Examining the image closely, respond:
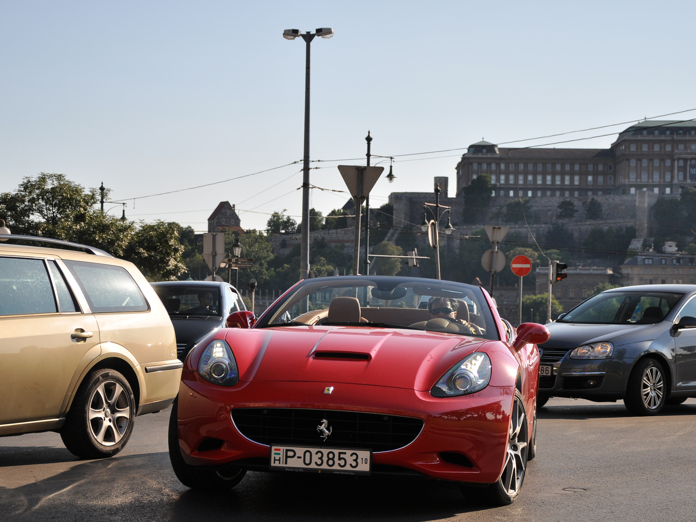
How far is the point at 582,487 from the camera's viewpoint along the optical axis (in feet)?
18.7

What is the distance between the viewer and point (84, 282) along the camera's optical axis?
6561mm

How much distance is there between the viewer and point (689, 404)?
12.4m

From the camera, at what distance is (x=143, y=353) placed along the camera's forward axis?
271 inches

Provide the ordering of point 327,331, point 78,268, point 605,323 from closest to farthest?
point 327,331
point 78,268
point 605,323

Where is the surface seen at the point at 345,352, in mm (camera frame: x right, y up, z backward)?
(-12, -471, -4821)

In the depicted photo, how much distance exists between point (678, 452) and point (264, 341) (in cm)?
386

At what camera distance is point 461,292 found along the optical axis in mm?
5967

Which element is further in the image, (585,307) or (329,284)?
(585,307)

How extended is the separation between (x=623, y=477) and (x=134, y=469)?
313 cm

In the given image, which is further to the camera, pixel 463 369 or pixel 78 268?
pixel 78 268

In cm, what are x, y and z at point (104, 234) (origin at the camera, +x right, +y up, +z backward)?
(-1191, 127, -4623)

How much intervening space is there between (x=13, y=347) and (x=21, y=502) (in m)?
1.12

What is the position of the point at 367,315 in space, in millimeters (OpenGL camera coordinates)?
(126, -353, -6030)

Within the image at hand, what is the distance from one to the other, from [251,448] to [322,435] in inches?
13.8

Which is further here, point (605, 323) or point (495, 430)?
point (605, 323)

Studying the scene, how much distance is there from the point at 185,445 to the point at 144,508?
38 centimetres

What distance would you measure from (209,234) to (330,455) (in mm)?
18256

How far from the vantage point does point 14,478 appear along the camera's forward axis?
554cm

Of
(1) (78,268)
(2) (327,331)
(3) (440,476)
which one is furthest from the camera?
(1) (78,268)

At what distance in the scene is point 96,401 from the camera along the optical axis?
20.9ft

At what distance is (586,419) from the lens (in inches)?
389

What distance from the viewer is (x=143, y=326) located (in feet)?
22.8
